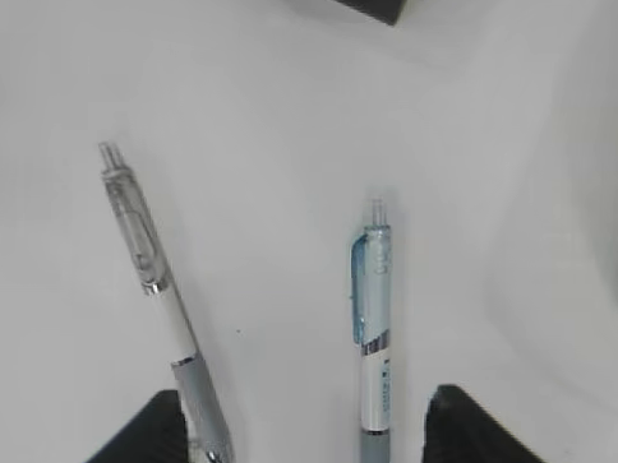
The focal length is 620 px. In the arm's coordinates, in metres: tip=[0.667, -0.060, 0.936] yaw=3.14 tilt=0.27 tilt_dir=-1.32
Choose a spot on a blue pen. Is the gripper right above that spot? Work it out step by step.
Blue pen: pixel (373, 415)
Where the gripper would land: (319, 278)
Offset right in the image ≈ 0.022 m
Offset up in the image ≈ -0.054 m
Image right, in the arm's axes = (cos(yaw), sin(yaw)) = (cos(3.14), sin(3.14)) = (-1.000, 0.002)
Image up, in the arm's axes = (-sin(yaw), cos(yaw)) = (-0.002, -1.000)
Move = offset right × image right + offset up × image up = 0.022 × (-1.000, 0.002) + (-0.054) × (-0.002, -1.000) = (-0.022, 0.054) m
Target = tip + move = (0.667, -0.060) + (-0.022, 0.054) = (0.645, -0.006) m
Length of the move = √((-0.022)² + 0.054²) = 0.058 m
Lined up (within 0.02 m)? 0.058 ≥ 0.02, so no
